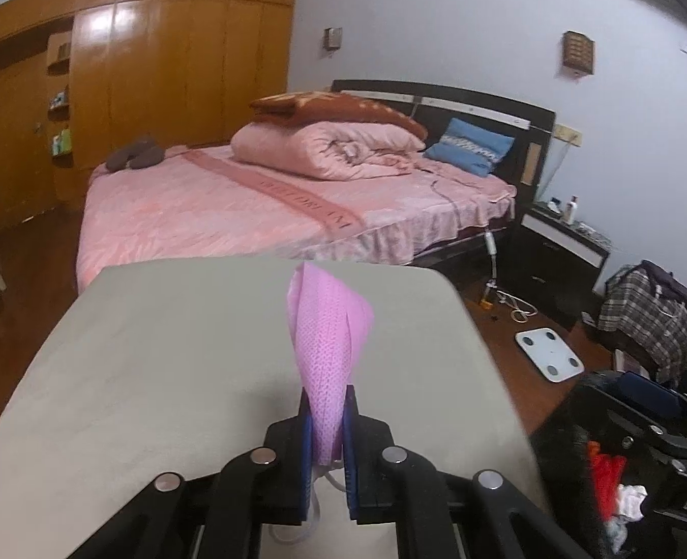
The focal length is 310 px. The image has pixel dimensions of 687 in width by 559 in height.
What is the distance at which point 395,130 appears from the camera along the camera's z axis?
1236 mm

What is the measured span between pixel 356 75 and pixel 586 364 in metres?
2.65

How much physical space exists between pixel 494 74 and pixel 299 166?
1479mm

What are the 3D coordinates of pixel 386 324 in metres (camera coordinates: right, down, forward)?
(0.051, 0.052, 0.366)

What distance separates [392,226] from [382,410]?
74.3 centimetres

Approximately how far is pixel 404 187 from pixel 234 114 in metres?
2.54

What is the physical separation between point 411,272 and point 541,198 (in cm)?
156.5

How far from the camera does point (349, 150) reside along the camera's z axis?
44.47 inches

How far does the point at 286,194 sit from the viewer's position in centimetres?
94.1

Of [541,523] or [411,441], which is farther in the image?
[411,441]

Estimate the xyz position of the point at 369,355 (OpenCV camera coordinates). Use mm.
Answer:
(27, 78, 318)

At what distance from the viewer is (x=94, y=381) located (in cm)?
22.9

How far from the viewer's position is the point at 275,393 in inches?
10.25

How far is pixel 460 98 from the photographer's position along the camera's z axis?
5.532ft

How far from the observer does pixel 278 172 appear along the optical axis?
1173 millimetres

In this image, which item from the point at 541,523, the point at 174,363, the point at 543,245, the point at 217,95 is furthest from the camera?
the point at 217,95

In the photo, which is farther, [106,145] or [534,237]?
[106,145]

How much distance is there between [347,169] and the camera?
1.13 m

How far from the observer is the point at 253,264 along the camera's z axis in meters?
0.45

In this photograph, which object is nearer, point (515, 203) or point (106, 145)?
point (515, 203)

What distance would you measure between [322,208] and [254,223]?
22.0cm

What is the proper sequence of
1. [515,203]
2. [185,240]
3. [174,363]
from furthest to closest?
[515,203]
[185,240]
[174,363]

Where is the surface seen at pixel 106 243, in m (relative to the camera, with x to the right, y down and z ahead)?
(-0.556, -0.105, 0.579)
